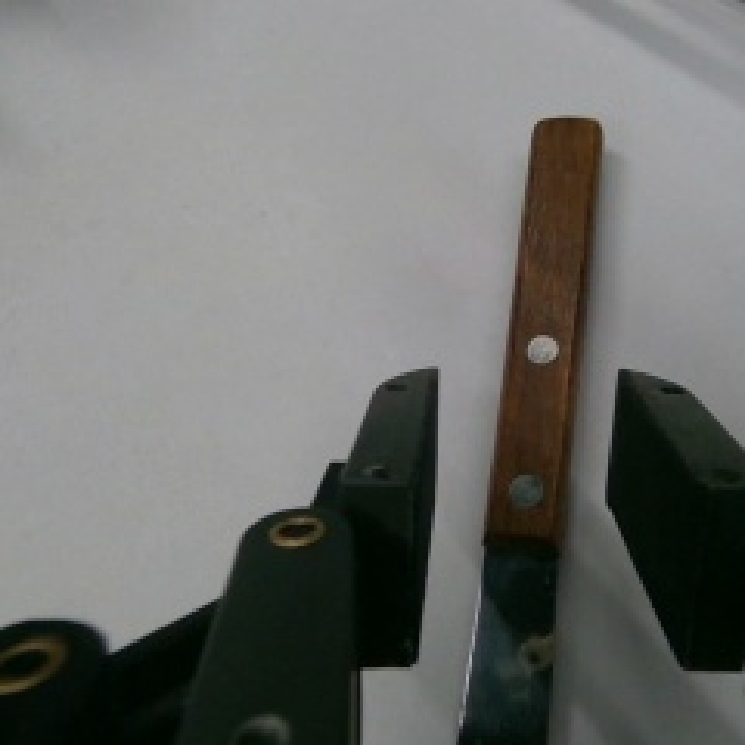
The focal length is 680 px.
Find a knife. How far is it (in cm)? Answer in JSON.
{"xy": [544, 374], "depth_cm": 12.4}
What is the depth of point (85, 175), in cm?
18.6
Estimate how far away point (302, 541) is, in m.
0.066
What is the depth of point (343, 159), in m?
0.174
